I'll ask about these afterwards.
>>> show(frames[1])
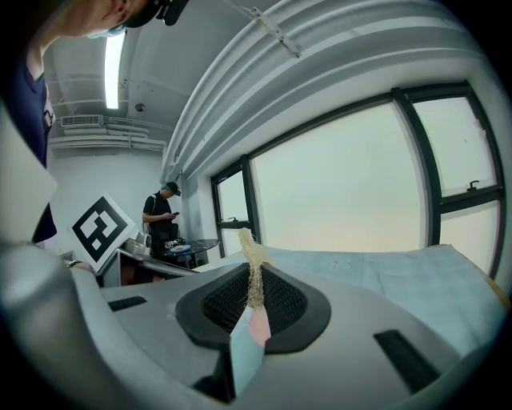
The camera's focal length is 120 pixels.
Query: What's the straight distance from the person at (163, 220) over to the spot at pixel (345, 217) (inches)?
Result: Best guess: 83.4 in.
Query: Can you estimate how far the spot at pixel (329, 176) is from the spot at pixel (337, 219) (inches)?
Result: I'd say 14.6 in.
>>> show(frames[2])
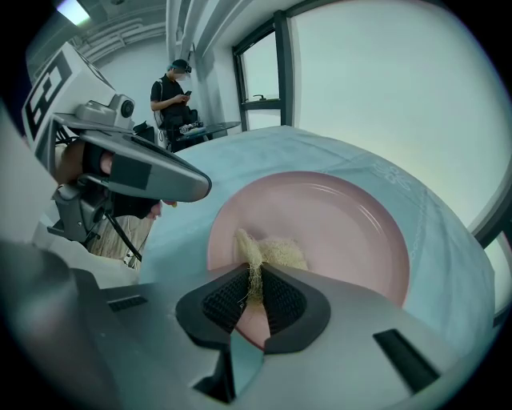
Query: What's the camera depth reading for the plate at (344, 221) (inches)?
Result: Maybe 6.4 in.
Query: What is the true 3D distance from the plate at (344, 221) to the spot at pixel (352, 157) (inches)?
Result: Straight line: 12.6 in.
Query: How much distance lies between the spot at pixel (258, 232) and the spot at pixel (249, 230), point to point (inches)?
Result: roughly 0.6 in
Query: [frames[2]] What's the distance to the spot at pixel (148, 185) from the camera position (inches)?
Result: Estimated at 2.6 in.
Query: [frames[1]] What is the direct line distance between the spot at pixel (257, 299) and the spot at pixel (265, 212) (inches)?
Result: Approximately 53.7 in.
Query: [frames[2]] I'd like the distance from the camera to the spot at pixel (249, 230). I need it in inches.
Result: I'd estimate 6.6 in.
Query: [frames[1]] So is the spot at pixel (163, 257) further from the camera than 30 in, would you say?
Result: yes
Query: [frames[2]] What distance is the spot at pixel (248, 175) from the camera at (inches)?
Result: Looks like 11.0 in.
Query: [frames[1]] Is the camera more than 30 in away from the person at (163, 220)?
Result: yes
